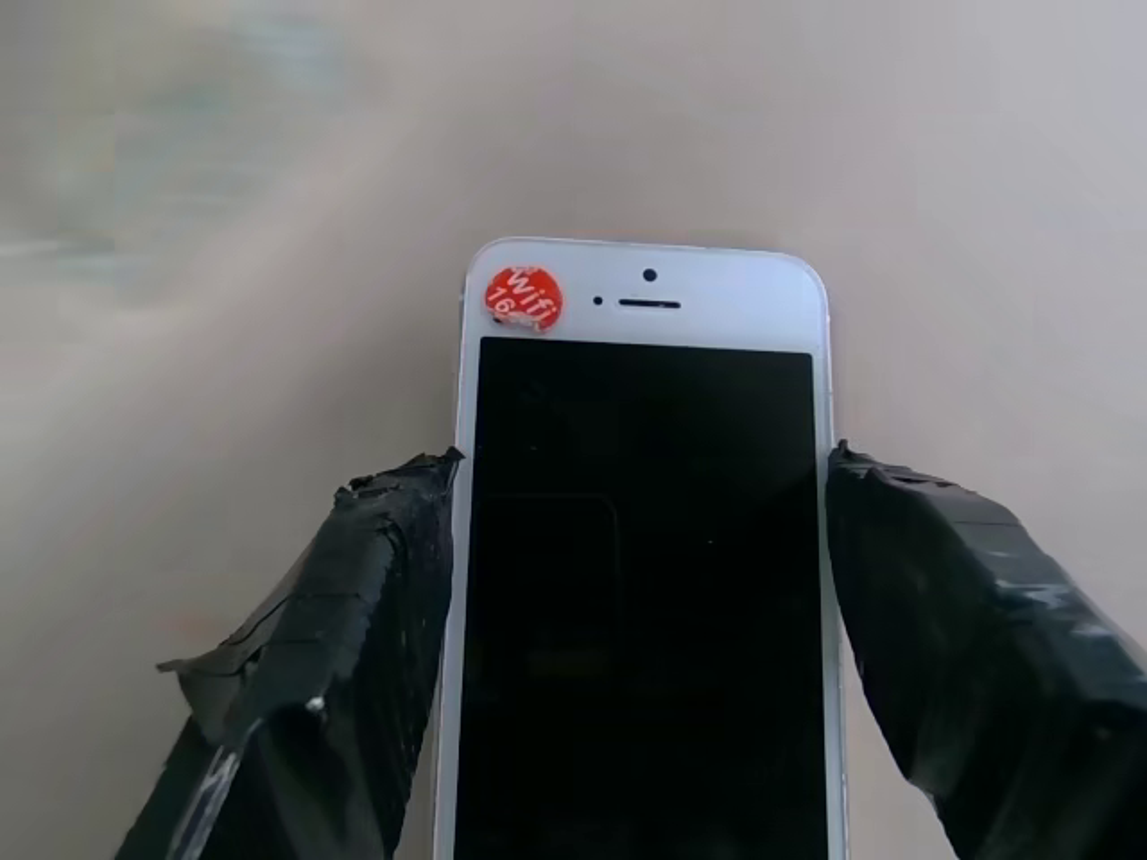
the round red sticker width, estimated ... 0.5 inches
the white smartphone camera depth ... 3.8 inches
the round red sticker z-depth ... 4.3 inches
